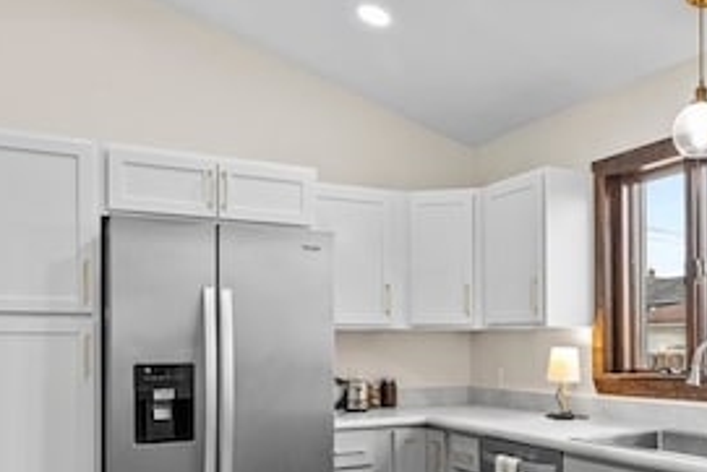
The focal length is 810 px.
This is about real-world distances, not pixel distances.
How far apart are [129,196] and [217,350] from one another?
2.42 ft

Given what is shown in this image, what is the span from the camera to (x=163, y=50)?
4584 millimetres

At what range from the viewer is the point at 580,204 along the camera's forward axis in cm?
406

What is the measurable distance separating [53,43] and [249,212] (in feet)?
4.56

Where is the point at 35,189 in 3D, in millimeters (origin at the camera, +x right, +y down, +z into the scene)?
(-1223, -161, 3512)

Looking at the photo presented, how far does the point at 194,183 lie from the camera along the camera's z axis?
373 centimetres

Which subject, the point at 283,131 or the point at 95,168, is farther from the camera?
the point at 283,131

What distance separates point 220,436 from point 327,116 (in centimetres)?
212

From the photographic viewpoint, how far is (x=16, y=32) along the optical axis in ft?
14.2

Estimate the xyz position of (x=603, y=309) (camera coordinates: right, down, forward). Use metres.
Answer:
(1.27, 0.37, 3.96)

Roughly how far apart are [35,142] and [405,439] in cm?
209

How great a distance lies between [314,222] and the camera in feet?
13.3

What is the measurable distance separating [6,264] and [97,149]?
580 millimetres

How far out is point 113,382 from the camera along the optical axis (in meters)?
3.39

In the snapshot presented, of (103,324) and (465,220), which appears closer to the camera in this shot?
(103,324)

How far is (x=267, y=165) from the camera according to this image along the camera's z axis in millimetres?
3848

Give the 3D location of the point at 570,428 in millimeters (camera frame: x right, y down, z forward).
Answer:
(961, 856, 3444)

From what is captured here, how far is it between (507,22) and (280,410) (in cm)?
199

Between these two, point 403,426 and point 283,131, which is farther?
point 283,131

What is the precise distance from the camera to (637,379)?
367 cm

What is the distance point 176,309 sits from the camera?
3496 millimetres
